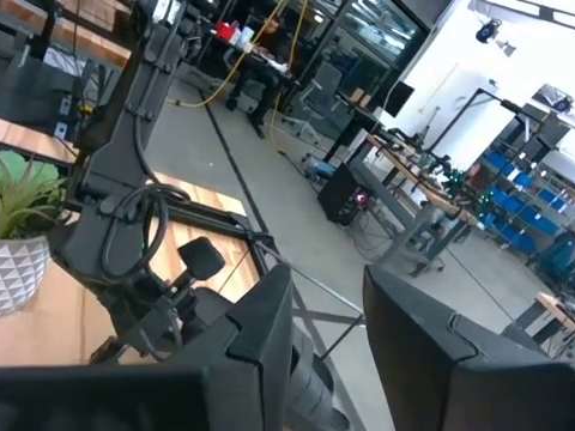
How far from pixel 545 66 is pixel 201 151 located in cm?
430.5

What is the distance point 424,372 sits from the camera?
0.069 m

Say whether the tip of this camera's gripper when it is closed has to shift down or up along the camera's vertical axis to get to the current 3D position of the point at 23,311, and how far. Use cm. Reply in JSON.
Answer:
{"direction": "down", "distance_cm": 10.4}

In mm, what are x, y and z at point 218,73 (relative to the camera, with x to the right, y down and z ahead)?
(-901, -1863, 5140)

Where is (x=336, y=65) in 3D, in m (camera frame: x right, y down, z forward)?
(0.686, -2.119, 5.473)

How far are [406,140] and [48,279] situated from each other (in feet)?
14.413

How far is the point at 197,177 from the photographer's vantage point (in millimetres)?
3281

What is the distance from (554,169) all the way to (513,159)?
2.617ft

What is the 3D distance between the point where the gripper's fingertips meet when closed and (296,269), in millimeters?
2888

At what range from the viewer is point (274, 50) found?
17.161 feet

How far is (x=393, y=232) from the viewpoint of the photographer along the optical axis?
4.097m

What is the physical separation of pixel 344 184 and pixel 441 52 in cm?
261.8

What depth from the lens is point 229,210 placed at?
1.014m

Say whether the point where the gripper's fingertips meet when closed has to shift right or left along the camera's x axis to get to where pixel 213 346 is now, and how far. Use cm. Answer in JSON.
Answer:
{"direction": "left", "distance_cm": 2.5}

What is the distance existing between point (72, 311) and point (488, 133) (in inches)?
207.35

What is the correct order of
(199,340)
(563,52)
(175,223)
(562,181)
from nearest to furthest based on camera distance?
1. (199,340)
2. (175,223)
3. (563,52)
4. (562,181)

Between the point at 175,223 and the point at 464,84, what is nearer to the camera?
the point at 175,223

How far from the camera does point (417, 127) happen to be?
17.567 feet

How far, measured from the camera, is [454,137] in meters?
5.016

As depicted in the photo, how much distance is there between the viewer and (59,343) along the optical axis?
1.617 ft

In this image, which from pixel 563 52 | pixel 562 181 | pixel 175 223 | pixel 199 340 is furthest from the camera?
pixel 562 181

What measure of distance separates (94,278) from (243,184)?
338.3 centimetres

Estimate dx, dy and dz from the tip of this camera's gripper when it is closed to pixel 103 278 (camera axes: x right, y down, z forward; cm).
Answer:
(-17.3, 3.7, 23.3)

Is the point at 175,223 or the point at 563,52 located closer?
the point at 175,223

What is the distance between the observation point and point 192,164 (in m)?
3.445

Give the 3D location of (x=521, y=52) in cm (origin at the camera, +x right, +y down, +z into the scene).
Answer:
(297.4, -207.5, 482.2)

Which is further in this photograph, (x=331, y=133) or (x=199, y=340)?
(x=331, y=133)
